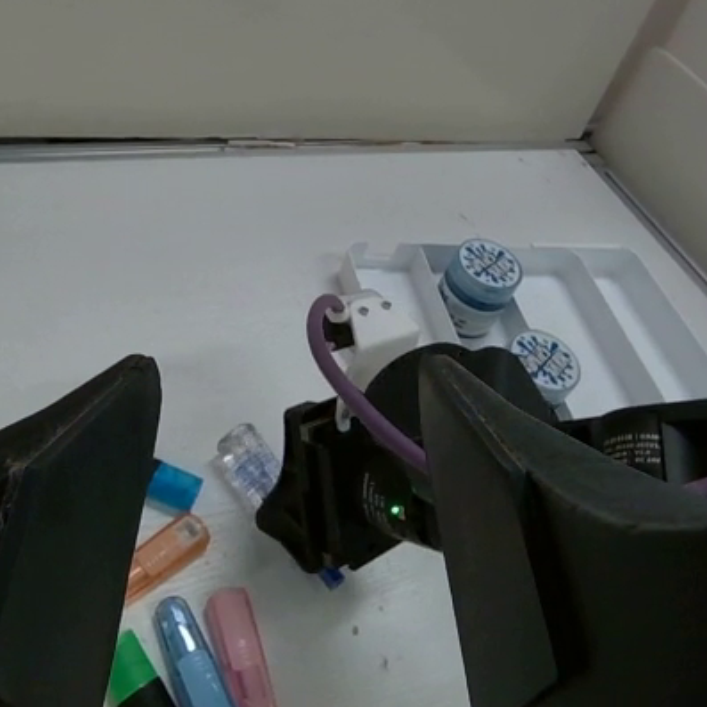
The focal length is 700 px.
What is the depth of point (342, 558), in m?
0.391
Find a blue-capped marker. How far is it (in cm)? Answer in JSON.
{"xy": [196, 681], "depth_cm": 39.8}
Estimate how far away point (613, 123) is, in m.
1.003
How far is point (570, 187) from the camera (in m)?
0.897
